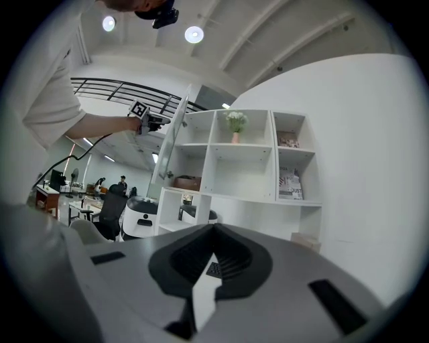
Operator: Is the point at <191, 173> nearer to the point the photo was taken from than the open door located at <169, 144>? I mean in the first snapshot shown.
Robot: no
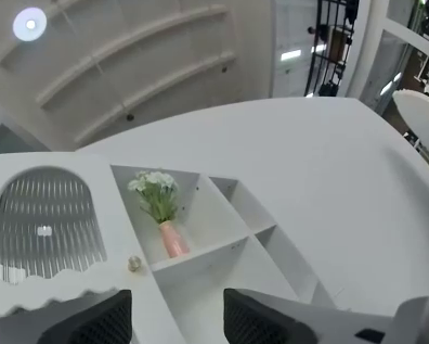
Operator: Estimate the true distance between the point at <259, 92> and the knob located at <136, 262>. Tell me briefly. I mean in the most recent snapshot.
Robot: The distance is about 611.4 cm.
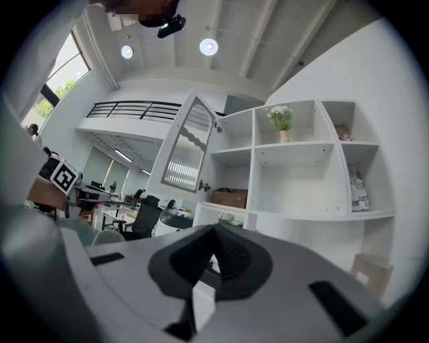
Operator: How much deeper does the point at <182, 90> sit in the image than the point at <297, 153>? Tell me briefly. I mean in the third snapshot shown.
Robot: About 240.3 cm.
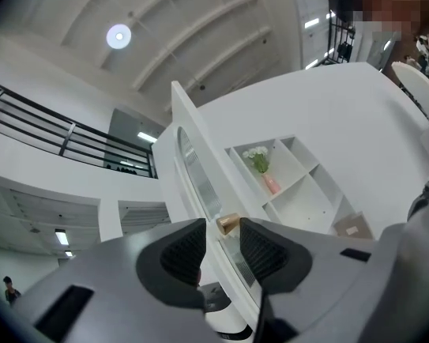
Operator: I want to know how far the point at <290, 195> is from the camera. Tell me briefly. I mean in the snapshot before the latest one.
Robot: I'd estimate 50.1 cm.
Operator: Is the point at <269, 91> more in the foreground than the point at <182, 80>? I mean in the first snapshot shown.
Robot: yes
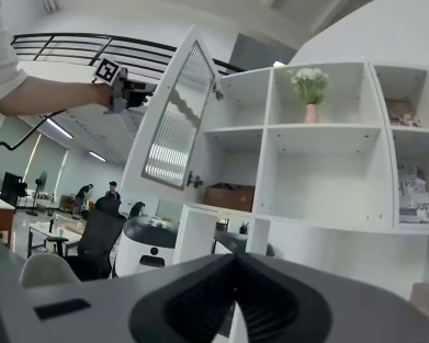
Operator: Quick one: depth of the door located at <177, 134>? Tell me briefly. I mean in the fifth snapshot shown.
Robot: Looks like 53.6 cm.
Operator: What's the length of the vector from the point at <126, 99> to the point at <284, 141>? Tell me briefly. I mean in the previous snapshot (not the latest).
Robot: Looks like 396.6 cm.
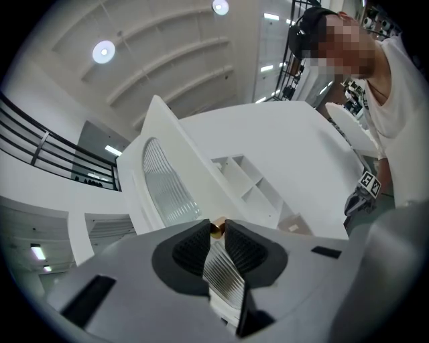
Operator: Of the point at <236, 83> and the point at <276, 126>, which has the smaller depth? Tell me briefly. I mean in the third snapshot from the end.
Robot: the point at <276, 126>
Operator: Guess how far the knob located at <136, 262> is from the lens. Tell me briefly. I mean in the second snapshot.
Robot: I'd say 19.4 cm.
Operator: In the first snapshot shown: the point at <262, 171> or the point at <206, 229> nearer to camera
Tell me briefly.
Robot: Pretty sure it's the point at <206, 229>.
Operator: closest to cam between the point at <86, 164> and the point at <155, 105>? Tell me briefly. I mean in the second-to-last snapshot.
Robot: Going with the point at <155, 105>.
